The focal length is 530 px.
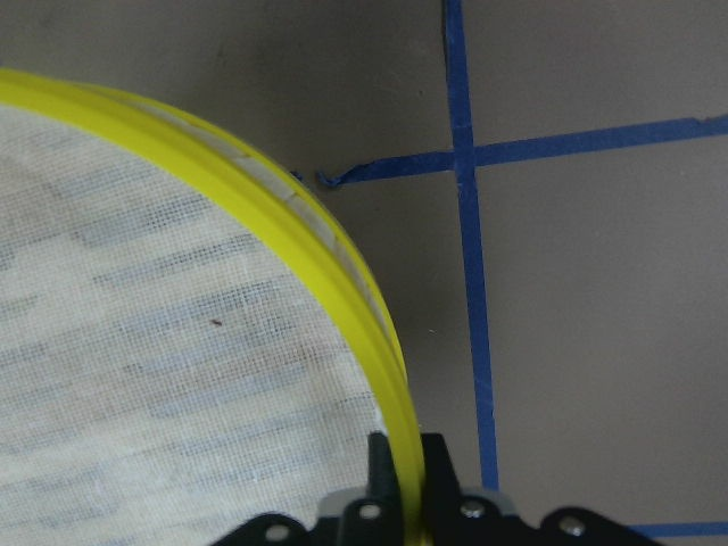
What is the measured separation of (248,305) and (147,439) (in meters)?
0.069

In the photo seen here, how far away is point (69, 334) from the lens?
16.6 centimetres

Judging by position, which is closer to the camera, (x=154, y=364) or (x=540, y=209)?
(x=154, y=364)

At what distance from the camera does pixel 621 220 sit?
0.265 meters

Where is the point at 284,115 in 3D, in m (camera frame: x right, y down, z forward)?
(-0.044, -0.078, 0.268)

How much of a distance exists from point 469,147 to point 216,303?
0.518 feet

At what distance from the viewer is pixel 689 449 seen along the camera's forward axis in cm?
30.2

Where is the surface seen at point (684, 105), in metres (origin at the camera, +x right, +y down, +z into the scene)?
(0.146, -0.077, 0.244)

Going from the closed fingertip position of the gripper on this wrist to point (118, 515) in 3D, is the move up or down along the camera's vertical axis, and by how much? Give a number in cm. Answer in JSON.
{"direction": "down", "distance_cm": 3.1}

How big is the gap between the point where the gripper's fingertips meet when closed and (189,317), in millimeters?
80

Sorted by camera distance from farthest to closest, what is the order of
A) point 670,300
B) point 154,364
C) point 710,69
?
point 670,300, point 710,69, point 154,364

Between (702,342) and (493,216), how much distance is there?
0.436 feet

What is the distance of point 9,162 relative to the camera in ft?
0.482

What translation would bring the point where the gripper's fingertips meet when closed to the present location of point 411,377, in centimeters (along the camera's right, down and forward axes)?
(1.3, 0.3, 14.8)

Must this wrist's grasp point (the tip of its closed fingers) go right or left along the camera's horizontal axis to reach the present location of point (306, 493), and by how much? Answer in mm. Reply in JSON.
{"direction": "left", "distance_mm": 33}

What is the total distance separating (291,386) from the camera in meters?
0.165

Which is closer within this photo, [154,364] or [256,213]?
[256,213]

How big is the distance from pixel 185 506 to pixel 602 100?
0.249 m

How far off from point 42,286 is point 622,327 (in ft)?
0.877

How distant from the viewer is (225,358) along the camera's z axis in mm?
167

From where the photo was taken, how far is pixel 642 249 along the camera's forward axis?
0.268m

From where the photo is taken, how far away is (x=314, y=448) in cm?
17.0

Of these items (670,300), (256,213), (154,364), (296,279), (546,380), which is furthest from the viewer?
(546,380)

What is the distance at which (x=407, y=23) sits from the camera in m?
0.248

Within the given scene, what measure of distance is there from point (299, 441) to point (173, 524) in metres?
0.065

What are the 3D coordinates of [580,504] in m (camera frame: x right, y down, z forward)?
(0.129, 0.145, 0.322)

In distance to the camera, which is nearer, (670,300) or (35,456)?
(35,456)
